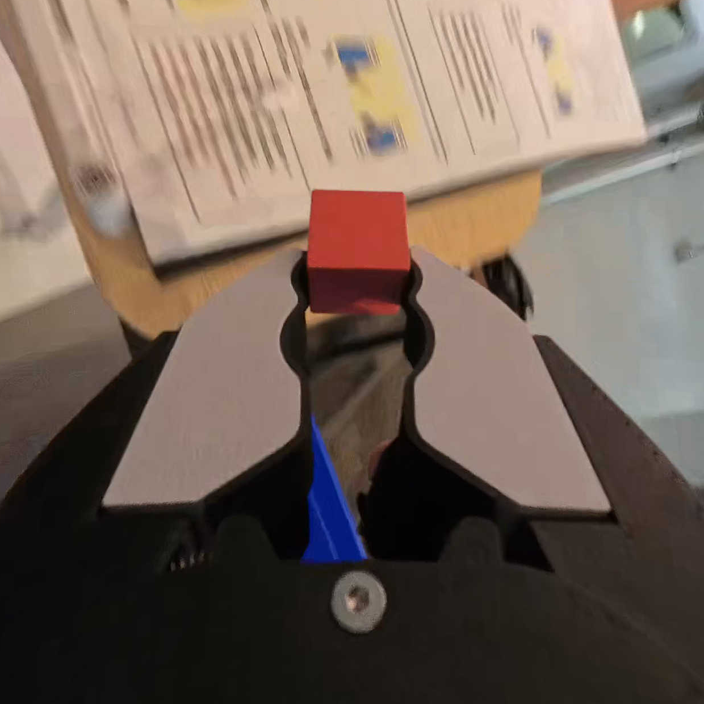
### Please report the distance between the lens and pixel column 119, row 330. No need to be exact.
36 centimeters

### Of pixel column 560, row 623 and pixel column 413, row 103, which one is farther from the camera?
pixel column 413, row 103

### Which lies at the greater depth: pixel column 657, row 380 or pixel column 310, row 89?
pixel column 657, row 380

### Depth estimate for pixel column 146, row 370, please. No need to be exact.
9 centimeters

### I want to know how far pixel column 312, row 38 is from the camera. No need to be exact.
20 centimeters

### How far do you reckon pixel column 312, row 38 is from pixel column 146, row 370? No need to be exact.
19 centimeters

